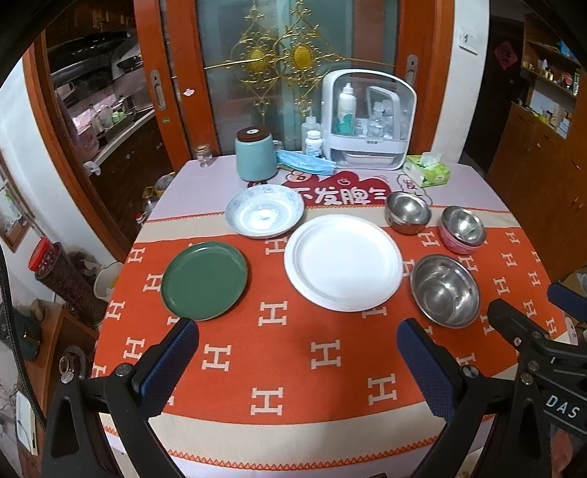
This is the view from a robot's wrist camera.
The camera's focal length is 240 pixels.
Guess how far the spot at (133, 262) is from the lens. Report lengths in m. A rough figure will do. about 0.46 metres
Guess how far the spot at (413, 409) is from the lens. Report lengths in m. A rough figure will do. about 0.25 metres
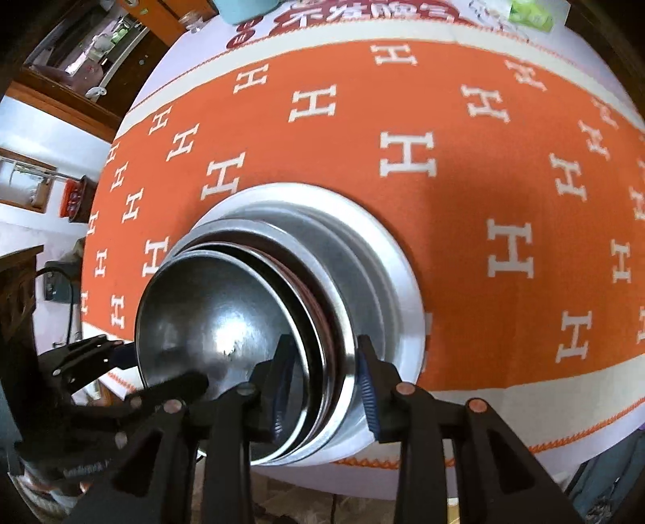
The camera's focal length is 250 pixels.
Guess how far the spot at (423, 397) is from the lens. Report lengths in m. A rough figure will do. about 0.07 metres
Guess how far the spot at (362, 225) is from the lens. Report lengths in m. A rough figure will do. about 0.16 metres
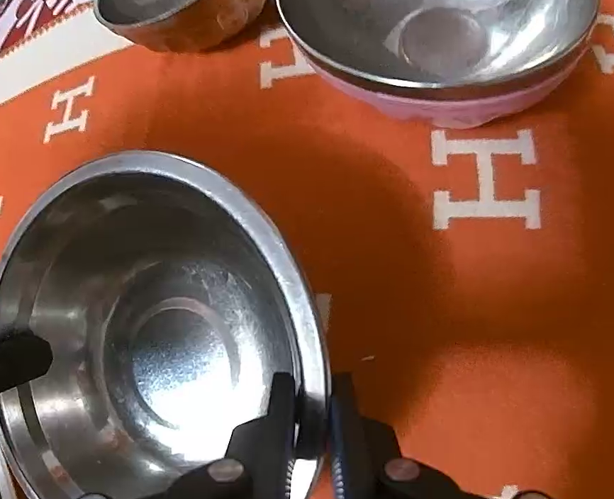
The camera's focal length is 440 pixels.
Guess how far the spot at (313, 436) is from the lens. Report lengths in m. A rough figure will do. about 0.11 metres
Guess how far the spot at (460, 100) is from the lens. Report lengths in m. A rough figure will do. about 0.12 metres
